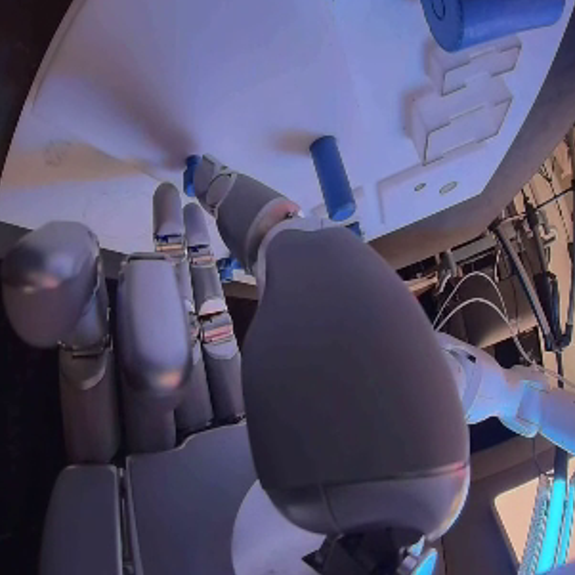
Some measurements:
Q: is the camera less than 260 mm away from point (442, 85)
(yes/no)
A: yes
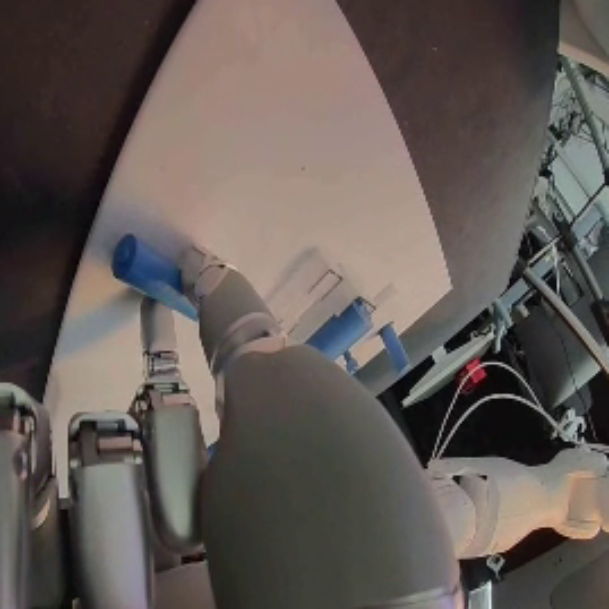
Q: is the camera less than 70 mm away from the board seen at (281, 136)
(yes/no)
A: no
